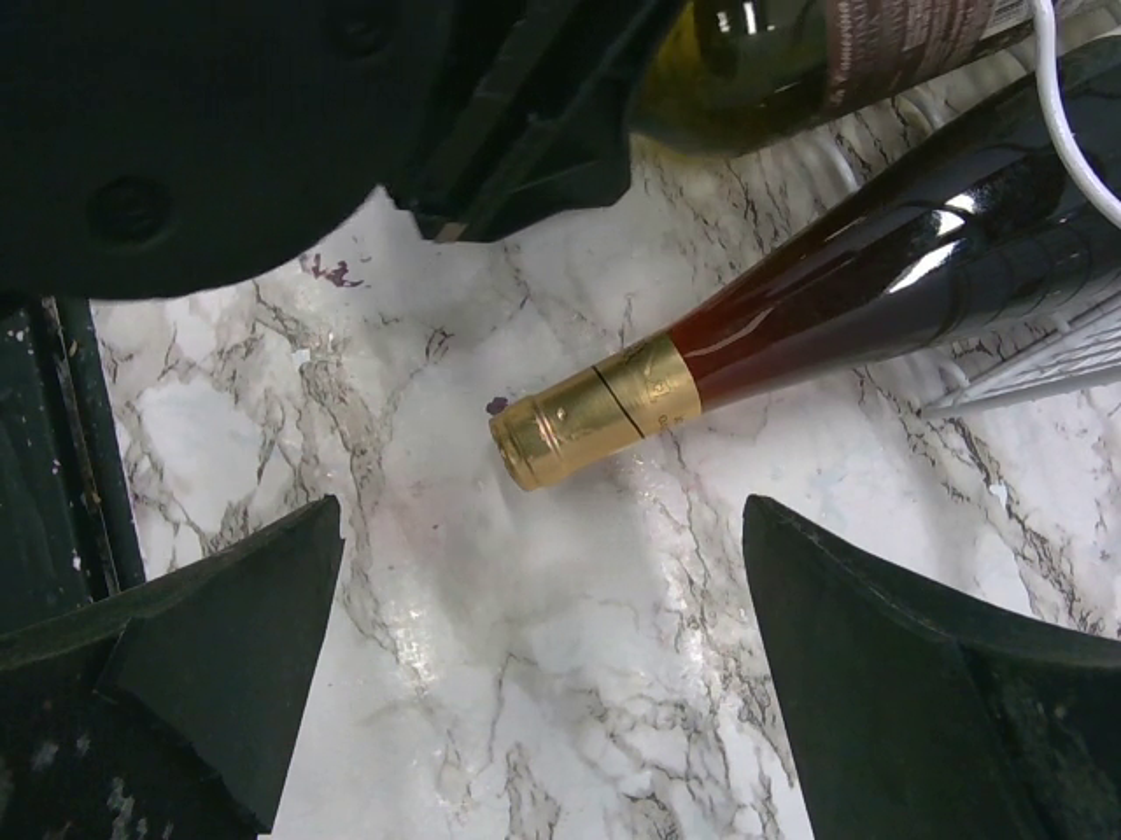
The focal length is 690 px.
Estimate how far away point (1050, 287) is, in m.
0.203
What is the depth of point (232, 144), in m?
0.061
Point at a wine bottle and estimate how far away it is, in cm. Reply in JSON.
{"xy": [974, 235], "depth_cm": 19.9}
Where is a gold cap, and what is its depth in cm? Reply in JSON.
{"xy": [636, 394], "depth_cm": 20.8}
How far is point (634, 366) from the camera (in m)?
0.210
